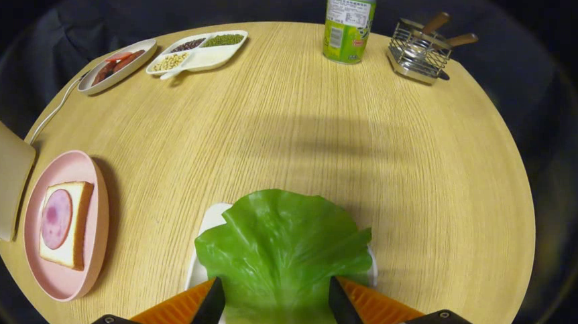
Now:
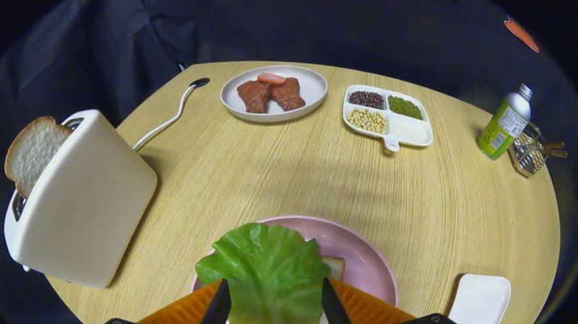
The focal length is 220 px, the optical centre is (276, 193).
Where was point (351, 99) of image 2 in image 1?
[170, 50]
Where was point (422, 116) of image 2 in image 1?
[236, 42]
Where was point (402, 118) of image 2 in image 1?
[209, 50]
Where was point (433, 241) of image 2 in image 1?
[187, 161]
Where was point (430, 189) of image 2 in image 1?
[205, 107]
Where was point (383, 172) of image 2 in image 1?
[160, 104]
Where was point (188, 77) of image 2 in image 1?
[83, 71]
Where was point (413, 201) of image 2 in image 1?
[177, 122]
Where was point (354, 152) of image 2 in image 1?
[145, 95]
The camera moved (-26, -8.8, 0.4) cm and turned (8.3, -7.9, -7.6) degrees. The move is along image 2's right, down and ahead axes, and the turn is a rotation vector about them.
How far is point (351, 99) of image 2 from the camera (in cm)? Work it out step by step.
Match in image 1: (170, 50)
Lens distortion: too large to triangulate
Depth ≈ 36.6 cm
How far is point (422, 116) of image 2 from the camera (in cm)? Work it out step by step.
Match in image 1: (236, 42)
Lens distortion: too large to triangulate
Depth ≈ 32.7 cm
